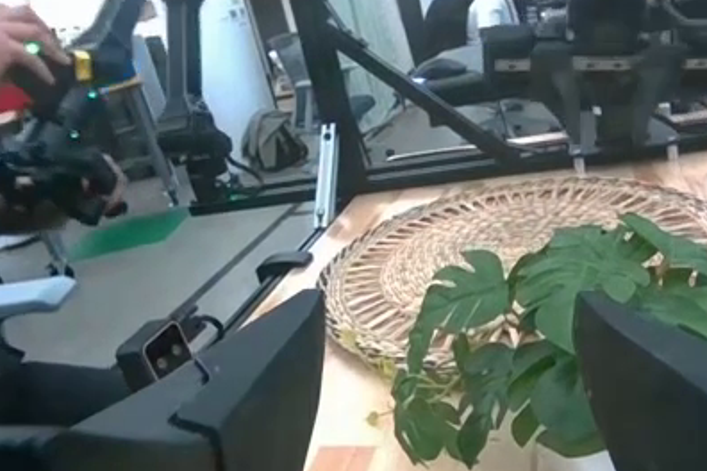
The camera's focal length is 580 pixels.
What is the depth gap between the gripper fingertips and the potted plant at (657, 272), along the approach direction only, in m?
Roughly 0.114 m ahead of the tips.
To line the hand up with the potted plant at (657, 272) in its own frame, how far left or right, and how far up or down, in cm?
The gripper should go 9.4 cm to the right and 4.8 cm down.
